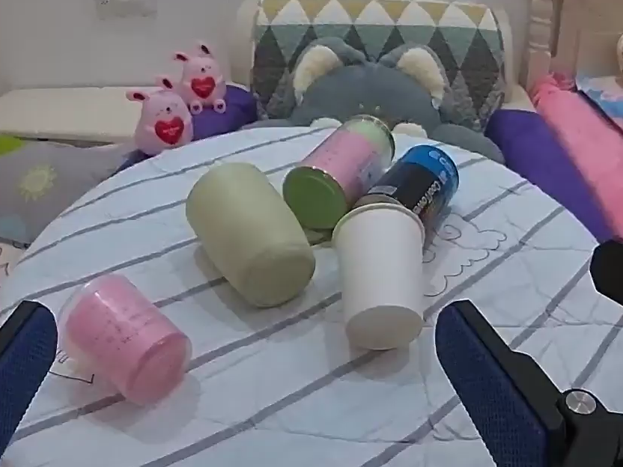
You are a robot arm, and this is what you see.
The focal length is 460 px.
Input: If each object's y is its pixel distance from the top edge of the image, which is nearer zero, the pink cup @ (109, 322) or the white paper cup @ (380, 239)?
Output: the white paper cup
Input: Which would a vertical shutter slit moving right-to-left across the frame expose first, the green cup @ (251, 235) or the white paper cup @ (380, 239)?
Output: the white paper cup
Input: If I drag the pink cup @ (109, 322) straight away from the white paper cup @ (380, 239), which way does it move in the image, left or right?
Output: left
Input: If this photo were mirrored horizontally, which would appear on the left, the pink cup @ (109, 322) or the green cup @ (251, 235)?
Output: the green cup
